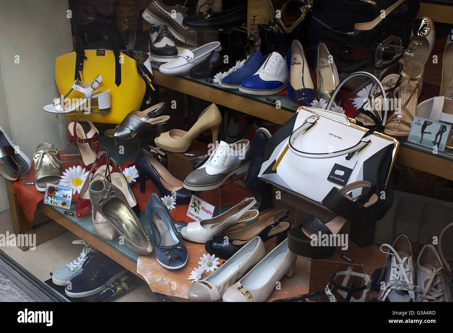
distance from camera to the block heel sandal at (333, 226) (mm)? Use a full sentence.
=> Relative to the camera, the block heel sandal at (333, 226) sits at a depth of 1527 mm.
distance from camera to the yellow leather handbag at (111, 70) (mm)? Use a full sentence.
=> Relative to the camera, the yellow leather handbag at (111, 70) sits at a depth of 2031 mm.
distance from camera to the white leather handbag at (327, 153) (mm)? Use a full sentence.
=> Relative to the camera, the white leather handbag at (327, 153) sits at a depth of 1479 mm.
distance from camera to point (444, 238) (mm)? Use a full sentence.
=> Relative to the camera, point (444, 238) sits at a depth of 1508 mm.
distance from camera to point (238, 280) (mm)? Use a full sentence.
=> Relative to the camera, point (238, 280) sits at a depth of 1562 mm.
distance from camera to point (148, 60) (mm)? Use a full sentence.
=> Relative to the camera, point (148, 60) sits at a depth of 2067 mm.
